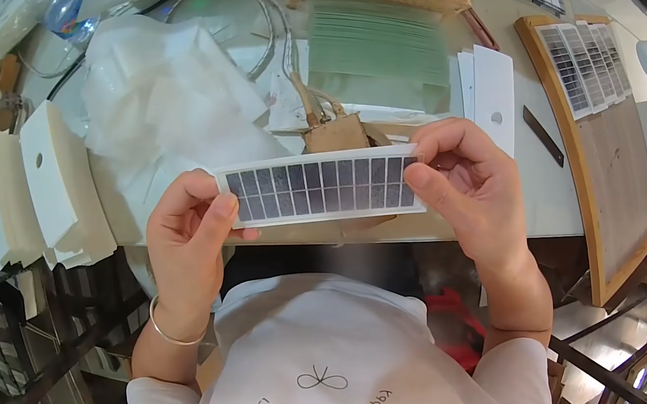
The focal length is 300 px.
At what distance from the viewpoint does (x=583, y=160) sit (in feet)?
1.007

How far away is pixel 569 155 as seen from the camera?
0.317 metres

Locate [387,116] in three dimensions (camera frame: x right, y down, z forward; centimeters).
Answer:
(6.3, -8.8, 29.2)

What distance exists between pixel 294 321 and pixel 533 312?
0.931ft

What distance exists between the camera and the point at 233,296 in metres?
0.472

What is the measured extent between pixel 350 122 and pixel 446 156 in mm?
87

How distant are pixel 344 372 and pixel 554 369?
1076 mm

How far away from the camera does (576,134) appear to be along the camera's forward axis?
303mm

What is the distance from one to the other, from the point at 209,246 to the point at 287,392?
15.5 cm

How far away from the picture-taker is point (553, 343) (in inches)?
32.73

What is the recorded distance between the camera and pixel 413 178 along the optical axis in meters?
0.183

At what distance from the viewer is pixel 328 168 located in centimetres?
19.4

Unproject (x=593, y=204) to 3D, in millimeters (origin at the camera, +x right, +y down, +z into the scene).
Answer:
(391, -8, 309)

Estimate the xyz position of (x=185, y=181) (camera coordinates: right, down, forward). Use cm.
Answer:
(-10.1, -1.7, 20.3)

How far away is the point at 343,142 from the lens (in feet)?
0.834

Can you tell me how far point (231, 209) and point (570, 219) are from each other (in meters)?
0.443

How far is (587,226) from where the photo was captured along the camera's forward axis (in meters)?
0.319
